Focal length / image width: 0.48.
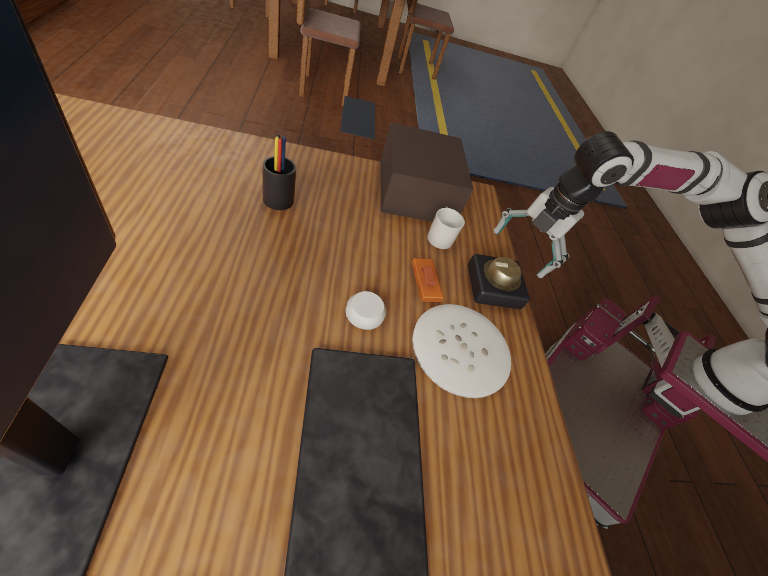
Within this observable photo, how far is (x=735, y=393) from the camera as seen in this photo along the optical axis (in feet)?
2.981

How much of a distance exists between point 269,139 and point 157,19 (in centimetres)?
305.6

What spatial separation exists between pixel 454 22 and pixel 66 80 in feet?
13.651

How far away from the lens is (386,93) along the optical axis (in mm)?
3425

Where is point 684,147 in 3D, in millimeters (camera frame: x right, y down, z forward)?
(2523, -1180, 3188)

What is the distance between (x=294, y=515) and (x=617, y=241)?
301.9 centimetres

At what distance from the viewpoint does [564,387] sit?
5.342 feet

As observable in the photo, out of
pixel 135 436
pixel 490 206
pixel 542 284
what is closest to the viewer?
pixel 135 436

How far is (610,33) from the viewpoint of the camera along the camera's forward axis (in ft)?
14.042

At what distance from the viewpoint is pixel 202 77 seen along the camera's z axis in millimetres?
2858

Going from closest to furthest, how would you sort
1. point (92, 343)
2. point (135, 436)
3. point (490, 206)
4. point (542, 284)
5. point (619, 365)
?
point (135, 436)
point (92, 343)
point (490, 206)
point (619, 365)
point (542, 284)

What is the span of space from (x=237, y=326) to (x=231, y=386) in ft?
0.461

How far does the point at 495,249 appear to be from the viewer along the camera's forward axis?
1225 millimetres

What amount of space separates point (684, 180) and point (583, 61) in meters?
5.161

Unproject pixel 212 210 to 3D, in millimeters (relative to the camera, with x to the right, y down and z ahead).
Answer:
(-468, -211, 1035)

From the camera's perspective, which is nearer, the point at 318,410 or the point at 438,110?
the point at 318,410

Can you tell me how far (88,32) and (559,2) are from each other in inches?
191.73

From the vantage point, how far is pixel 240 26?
353.8 centimetres

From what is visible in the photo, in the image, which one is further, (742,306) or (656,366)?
(742,306)

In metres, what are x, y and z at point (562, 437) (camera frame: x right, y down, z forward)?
(0.410, 0.343, 0.872)

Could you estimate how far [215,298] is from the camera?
0.875 metres

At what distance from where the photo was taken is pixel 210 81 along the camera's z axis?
2851mm

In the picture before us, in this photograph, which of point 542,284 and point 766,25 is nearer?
point 542,284
